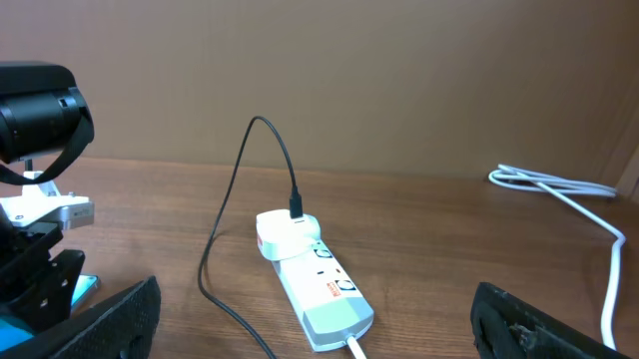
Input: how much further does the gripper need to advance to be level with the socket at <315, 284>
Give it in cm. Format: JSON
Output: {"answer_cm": 17.9}
